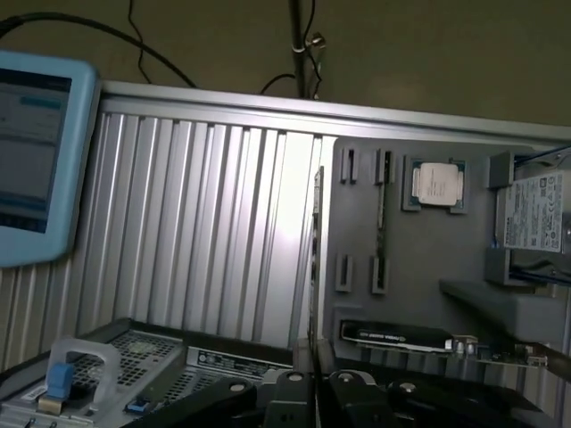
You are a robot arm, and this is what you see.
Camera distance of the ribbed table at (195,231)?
387 millimetres.
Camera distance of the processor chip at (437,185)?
345 millimetres.
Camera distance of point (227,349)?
362 millimetres.
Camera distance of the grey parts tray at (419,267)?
354 millimetres.
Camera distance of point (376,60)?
1223 millimetres.
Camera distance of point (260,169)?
385 millimetres.
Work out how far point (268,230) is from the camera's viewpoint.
382 millimetres.
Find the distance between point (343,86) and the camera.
1220 millimetres.
